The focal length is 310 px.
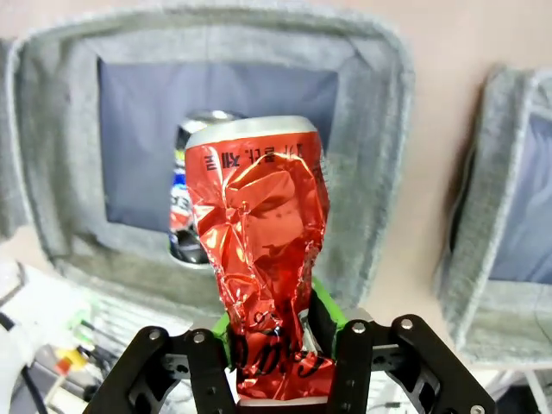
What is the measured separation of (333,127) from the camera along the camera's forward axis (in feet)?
0.727

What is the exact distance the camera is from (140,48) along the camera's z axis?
21.6cm

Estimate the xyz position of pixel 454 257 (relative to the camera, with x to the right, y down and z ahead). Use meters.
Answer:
(0.142, 0.034, 0.219)

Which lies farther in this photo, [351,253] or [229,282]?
[351,253]

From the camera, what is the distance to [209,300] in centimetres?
25.6

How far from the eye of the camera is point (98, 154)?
0.870 ft

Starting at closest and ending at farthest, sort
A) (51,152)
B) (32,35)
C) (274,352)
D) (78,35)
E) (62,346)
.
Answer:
1. (274,352)
2. (32,35)
3. (78,35)
4. (51,152)
5. (62,346)

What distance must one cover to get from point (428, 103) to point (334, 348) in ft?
0.630

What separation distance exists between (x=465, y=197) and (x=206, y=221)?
19.8 cm

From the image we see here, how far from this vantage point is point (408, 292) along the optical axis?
0.895 feet

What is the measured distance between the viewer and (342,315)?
0.366 feet

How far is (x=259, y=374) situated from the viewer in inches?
4.16

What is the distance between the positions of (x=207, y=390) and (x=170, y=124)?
0.711 feet

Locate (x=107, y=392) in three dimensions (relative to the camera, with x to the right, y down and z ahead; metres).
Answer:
(-0.052, 0.056, 0.077)

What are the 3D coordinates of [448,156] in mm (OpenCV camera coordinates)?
(137, -45, 220)

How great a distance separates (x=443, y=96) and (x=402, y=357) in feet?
0.638

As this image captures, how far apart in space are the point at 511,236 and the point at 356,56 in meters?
0.206

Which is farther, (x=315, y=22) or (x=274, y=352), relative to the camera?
(x=315, y=22)

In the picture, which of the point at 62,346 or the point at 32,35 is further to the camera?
the point at 62,346

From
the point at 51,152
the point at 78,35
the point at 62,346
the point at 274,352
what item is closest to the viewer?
the point at 274,352

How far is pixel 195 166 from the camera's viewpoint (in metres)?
0.108

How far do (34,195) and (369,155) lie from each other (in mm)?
276

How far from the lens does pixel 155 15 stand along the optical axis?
0.158m
